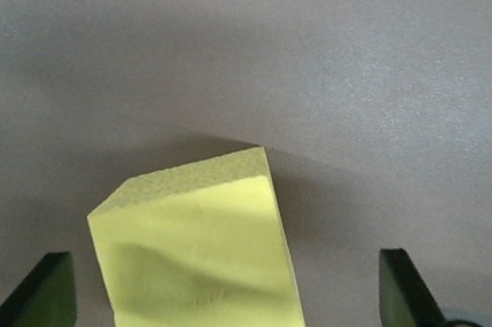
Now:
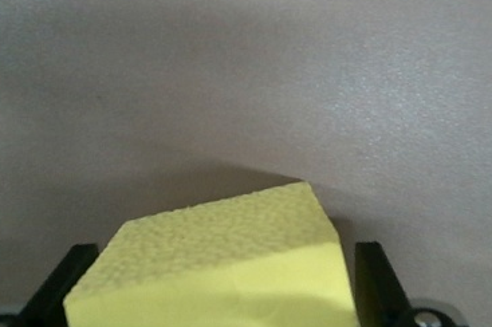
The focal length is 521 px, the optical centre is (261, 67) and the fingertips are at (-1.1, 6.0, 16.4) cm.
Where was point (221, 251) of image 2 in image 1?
[191, 185]
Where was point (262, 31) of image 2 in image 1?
[227, 34]
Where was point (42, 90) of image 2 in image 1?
[64, 82]
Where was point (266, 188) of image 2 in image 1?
[232, 152]
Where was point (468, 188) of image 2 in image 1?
[387, 150]
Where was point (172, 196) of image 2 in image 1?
[163, 160]
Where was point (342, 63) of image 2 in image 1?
[288, 57]
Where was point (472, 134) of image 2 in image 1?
[388, 109]
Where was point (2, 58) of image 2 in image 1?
[34, 58]
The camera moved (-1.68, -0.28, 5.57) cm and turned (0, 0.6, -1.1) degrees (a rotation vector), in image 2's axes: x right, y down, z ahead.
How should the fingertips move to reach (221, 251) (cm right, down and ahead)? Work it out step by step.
Same point in image 1: (191, 185)
Lens distortion: small
Corrected for the turn = (191, 185) rotated by (0, -0.6, 1.1) degrees = (183, 184)
Disparity in y = 184 - 251 = -67 px
Pixels from centre = 184 - 67 = 117 px
Depth = (focal length × move down - pixels from centre × move ahead) / disparity = (521 × (-0.28) - 117 × 5.57) / (-67) = (-145.88 - 651.69) / (-67) = -797.57 / (-67) = 11.9 cm
Right of the camera = (x - centre x) × depth / focal length = (221 - 261) × 11.9 / 521 = -0.9 cm
Down from the camera = (y - centre y) × depth / focal length = (251 - 67) × 11.9 / 521 = 4.2 cm
From the fingertips = (right, down, depth) - fingertips = (-0.9, 4.2, 11.9) - (-1.1, 6.0, 16.4) = (0.2, -1.8, -4.5) cm
Is that point where the fingertips would close? no
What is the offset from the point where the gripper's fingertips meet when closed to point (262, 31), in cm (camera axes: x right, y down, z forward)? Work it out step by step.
Same point in image 1: (227, 34)
Lens distortion: small
Corrected for the turn = (227, 34) rotated by (0, -0.6, 1.1) degrees = (222, 33)
Disparity in x = 222 - 262 = -40 px
Pixels from centre = 222 - 261 = -39 px
Depth = (focal length × move right - pixels from centre × move ahead) / disparity = (521 × (-1.68) - (-39) × 5.57) / (-40) = (-875.28 - (-217.23)) / (-40) = -658.05 / (-40) = 16.5 cm
Right of the camera = (x - centre x) × depth / focal length = (262 - 261) × 16.5 / 521 = 0.0 cm
Down from the camera = (y - centre y) × depth / focal length = (31 - 67) × 16.5 / 521 = -1.1 cm
From the fingertips = (right, down, depth) - fingertips = (0.0, -1.1, 16.5) - (-1.1, 6.0, 16.4) = (1.1, -7.1, 0.1) cm
Is that point where the fingertips would close? no
